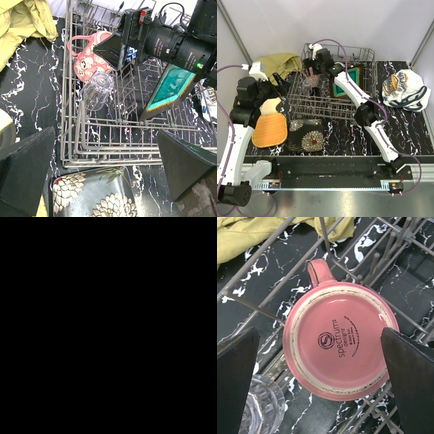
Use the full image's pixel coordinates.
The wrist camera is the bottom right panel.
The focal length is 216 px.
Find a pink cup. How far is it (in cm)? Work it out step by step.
Location: (338, 343)
Opposite edges: (318, 396), (363, 286)
Size in pixels = √((363 − 318)² + (396 − 286)²) = 119 px
Physical size ≈ 8.5 cm
Depth = focal length × physical size ÷ size in pixels = 216 × 8.5 ÷ 119 = 15.4 cm
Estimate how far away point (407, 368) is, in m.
0.104
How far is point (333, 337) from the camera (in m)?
0.158
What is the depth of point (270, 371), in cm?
31.2
